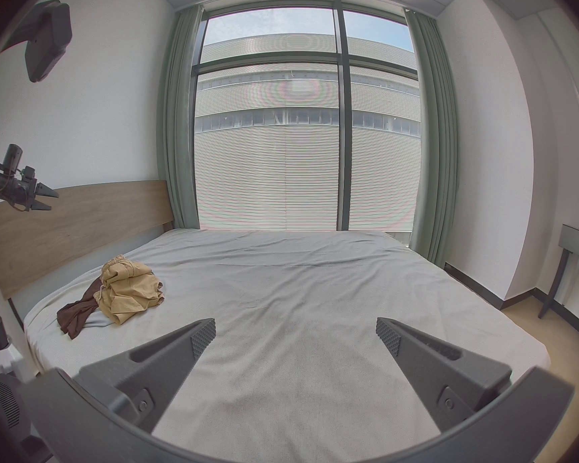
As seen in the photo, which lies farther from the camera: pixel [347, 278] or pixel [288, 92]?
Pixel [288, 92].

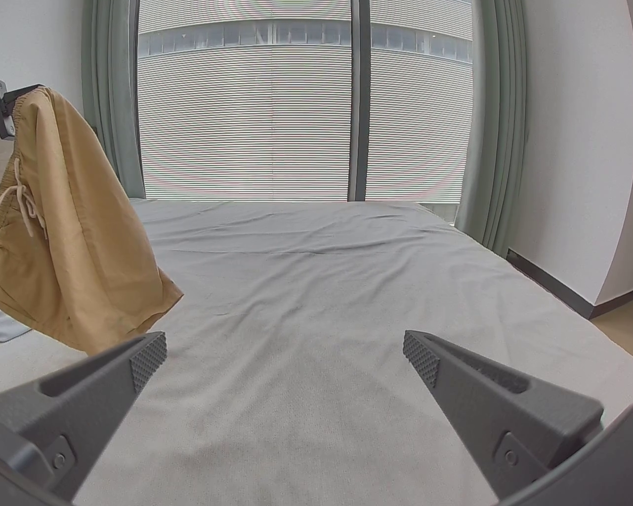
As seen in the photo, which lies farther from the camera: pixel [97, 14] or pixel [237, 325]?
Pixel [97, 14].

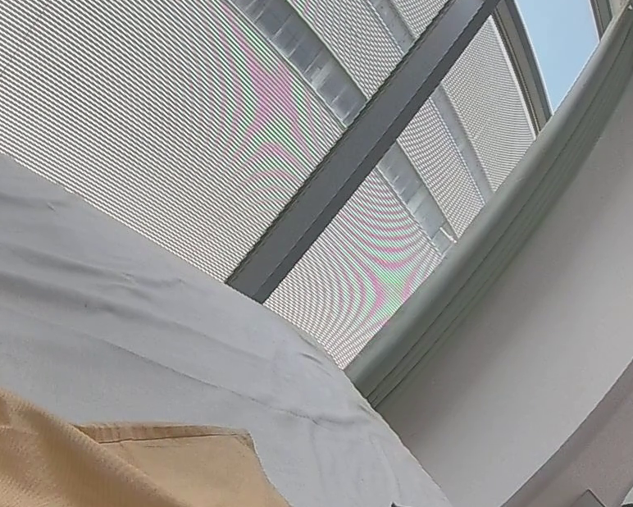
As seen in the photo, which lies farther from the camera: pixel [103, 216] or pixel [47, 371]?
Pixel [103, 216].

